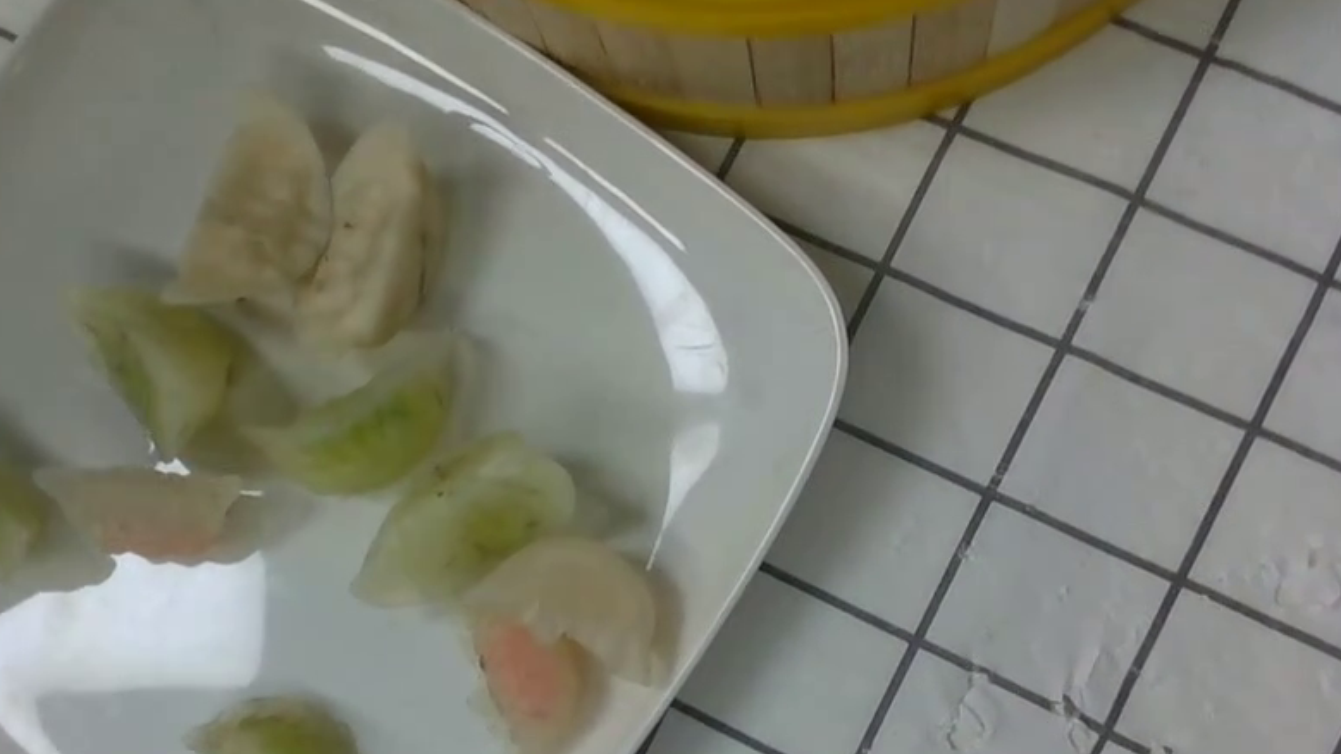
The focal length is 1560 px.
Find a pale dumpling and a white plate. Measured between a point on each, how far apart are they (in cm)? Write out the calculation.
Pale dumpling: pixel (255, 247), depth ~ 39.4 cm
White plate: pixel (644, 312), depth ~ 39.4 cm
Gap across the image ~ 9.9 cm
Depth gap = 39.4 - 39.4 = 0.0 cm
Distance = sqrt(gap across the image**2 + depth gap**2) = sqrt(9.9**2 + 0.0**2) = 9.9 cm
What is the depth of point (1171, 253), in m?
0.384
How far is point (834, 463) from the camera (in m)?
0.389
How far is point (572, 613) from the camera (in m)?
0.370
